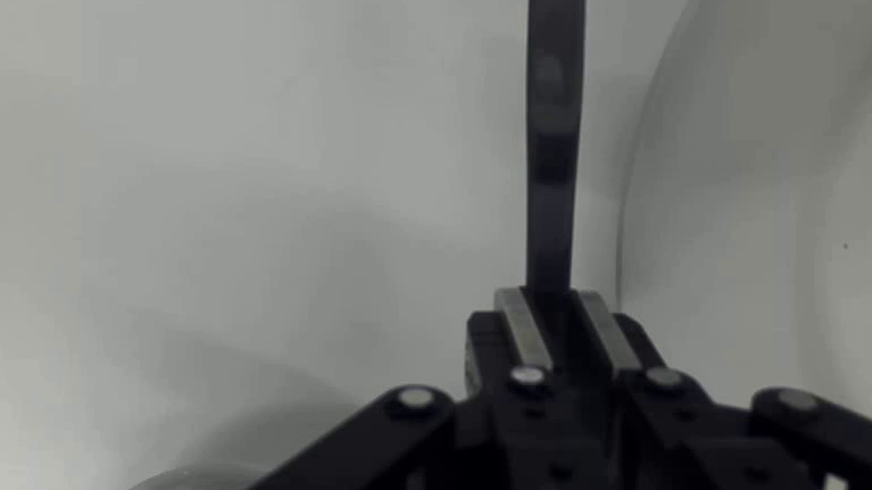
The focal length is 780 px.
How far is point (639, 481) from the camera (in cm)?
12.0
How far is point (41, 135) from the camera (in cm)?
24.7
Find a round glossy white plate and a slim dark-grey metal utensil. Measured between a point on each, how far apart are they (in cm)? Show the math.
Round glossy white plate: at (738, 125), depth ~ 17.8 cm
Slim dark-grey metal utensil: at (556, 33), depth ~ 15.8 cm
Difference in the image plane ~ 4.8 cm
Depth difference = 17.8 - 15.8 = 2.0 cm
Straight-line distance = sqrt(difference in the image plane**2 + depth difference**2) = sqrt(4.8**2 + 2.0**2) = 5.2 cm
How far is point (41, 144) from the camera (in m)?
0.247
